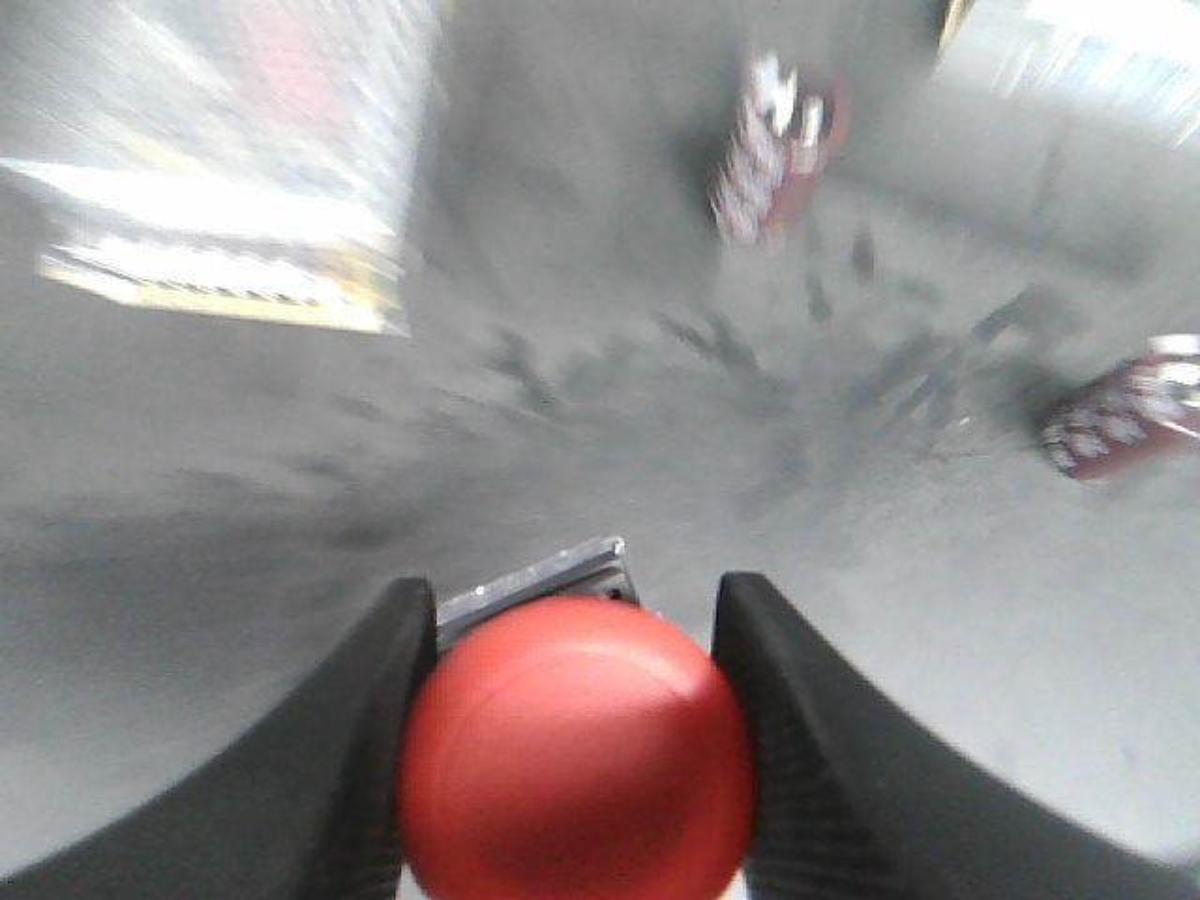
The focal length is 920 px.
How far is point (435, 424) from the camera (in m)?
0.32
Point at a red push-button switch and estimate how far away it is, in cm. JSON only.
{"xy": [578, 752], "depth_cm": 9.1}
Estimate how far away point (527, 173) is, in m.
0.36
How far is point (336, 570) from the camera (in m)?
0.29
